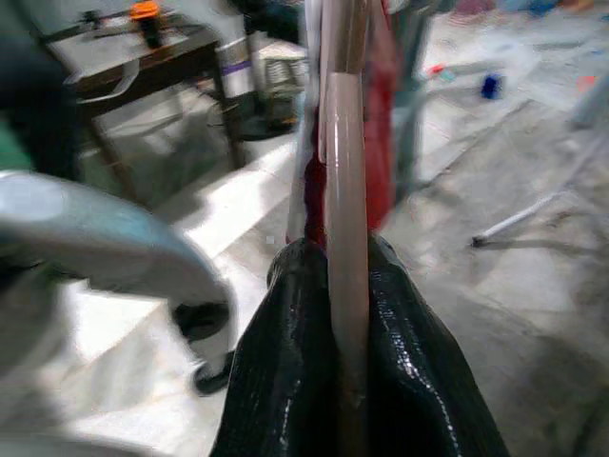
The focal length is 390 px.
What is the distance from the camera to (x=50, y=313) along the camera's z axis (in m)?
0.995

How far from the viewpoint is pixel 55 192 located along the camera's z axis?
363 millimetres

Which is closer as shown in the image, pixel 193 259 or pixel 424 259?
pixel 193 259

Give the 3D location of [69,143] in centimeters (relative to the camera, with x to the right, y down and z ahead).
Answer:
(-50.6, -17.6, 82.8)

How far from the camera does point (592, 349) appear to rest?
34.32 inches

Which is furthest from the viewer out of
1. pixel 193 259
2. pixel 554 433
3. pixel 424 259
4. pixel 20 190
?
pixel 424 259

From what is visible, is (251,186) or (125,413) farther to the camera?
(251,186)

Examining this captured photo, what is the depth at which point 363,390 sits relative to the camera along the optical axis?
0.061 metres

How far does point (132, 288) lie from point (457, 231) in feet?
2.873

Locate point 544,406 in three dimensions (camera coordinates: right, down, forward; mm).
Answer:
(518, 390, 829)

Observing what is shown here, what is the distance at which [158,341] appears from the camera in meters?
0.936

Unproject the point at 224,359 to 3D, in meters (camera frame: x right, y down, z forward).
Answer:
(-0.162, 0.270, 0.774)

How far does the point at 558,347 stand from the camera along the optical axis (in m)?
0.877

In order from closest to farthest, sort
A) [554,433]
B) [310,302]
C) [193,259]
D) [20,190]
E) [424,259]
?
[310,302]
[20,190]
[193,259]
[554,433]
[424,259]

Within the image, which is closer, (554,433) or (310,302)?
(310,302)

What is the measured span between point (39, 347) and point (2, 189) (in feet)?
2.615

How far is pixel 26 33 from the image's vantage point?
32.21 inches

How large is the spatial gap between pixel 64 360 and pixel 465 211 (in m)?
1.113

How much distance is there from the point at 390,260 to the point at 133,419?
948 millimetres

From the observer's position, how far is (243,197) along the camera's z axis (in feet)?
3.926

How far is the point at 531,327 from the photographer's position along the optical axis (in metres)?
0.901

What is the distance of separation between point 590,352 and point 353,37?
1.066m

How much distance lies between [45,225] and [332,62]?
35.3 centimetres
